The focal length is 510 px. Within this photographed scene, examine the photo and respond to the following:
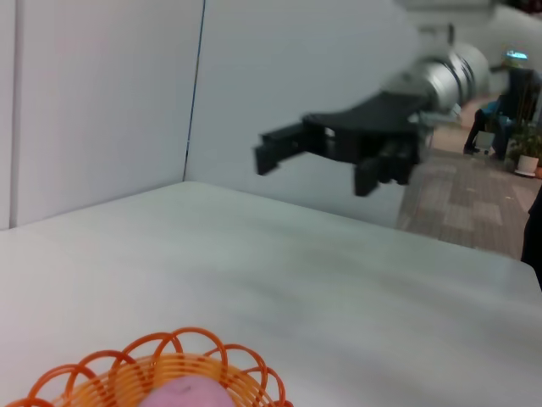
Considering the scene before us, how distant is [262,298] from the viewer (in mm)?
483

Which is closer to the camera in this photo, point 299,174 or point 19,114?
point 19,114

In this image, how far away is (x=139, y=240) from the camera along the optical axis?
1.896ft

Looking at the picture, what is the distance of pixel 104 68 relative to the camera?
62.4 cm

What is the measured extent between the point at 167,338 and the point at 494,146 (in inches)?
173.71

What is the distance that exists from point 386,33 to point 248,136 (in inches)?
10.14

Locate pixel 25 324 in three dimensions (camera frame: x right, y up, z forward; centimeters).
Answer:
(-17.5, -8.7, 38.2)

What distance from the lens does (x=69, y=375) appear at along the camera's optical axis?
13.15 inches

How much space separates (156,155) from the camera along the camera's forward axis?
0.78 m

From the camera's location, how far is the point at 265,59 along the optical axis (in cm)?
79.8

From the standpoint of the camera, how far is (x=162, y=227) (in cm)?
63.1

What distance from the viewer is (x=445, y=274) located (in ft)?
2.07

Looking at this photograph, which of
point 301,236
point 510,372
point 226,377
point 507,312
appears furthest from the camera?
point 301,236

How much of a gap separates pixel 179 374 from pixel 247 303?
0.552ft

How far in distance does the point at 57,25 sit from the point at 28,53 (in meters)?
0.05

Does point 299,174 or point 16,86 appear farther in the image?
point 299,174

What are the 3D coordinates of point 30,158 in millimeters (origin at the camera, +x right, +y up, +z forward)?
(-248, 50, 548)

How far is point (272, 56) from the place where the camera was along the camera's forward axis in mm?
794

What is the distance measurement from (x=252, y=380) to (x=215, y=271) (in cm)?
22.3

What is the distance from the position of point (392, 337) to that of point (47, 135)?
0.41 m

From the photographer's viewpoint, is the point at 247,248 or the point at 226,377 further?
the point at 247,248

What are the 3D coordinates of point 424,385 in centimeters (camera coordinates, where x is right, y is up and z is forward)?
(11.8, -13.4, 38.7)

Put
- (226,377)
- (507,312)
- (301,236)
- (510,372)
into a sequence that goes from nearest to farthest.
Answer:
(226,377) < (510,372) < (507,312) < (301,236)
